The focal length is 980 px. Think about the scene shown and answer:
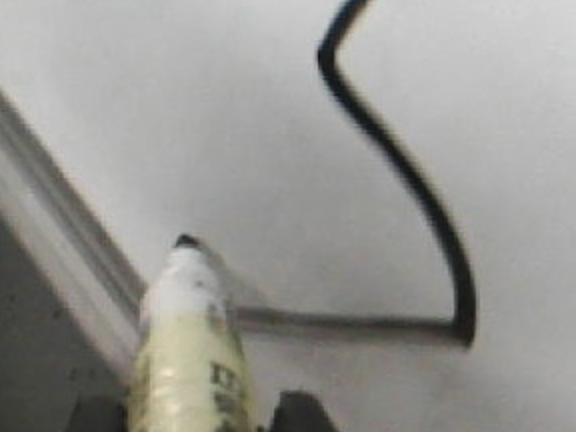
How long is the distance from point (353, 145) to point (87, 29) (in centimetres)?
6.3

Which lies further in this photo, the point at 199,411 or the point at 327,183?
the point at 327,183

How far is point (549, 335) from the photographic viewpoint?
0.159 meters

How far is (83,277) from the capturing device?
203 millimetres

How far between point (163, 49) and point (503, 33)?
0.066 metres

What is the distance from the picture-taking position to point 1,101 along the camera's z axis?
211 mm

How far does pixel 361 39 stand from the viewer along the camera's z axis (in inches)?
6.41

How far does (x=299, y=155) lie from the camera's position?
175mm

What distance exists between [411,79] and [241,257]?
52mm

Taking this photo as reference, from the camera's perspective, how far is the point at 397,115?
16.3 cm

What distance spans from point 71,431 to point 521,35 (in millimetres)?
88

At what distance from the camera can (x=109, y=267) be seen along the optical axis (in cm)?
20.2

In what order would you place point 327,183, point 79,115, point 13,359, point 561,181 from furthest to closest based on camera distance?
point 13,359 → point 79,115 → point 327,183 → point 561,181

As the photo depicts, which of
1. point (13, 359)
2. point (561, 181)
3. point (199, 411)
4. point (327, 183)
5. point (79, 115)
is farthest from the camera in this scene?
point (13, 359)

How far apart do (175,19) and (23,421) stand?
41.06 inches

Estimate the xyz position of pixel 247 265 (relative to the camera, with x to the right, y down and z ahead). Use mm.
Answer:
(-8, 10, 190)

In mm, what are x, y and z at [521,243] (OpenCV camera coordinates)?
(36, 4, 157)

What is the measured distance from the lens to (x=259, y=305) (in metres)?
0.191

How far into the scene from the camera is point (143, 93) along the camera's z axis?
0.624 feet

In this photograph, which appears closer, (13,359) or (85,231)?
(85,231)

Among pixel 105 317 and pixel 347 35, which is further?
pixel 105 317

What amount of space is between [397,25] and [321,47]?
1.5 centimetres

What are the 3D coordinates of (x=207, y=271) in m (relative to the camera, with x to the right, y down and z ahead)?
(-0.011, 0.008, 0.134)
